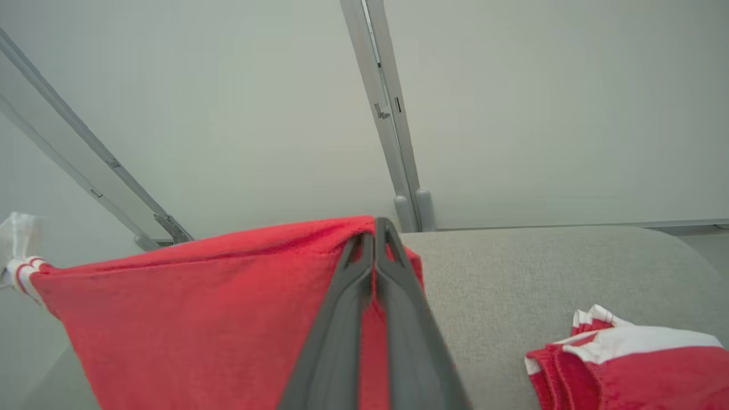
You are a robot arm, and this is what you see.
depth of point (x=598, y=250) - 14.2 inches
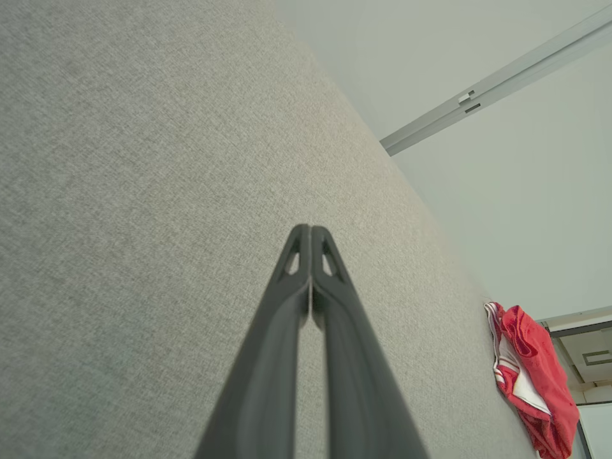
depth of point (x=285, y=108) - 10.8 inches
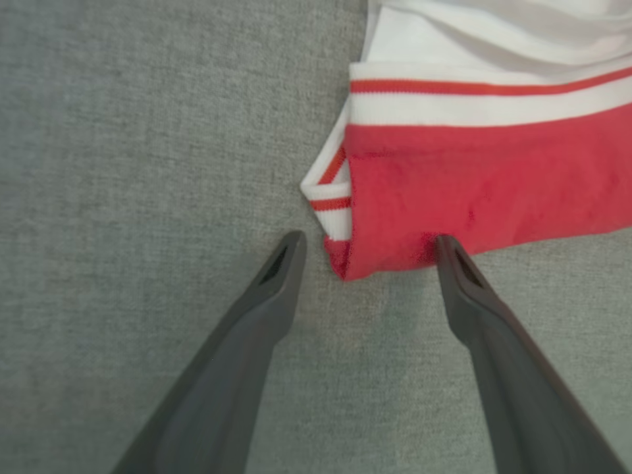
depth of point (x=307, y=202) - 3.9 inches
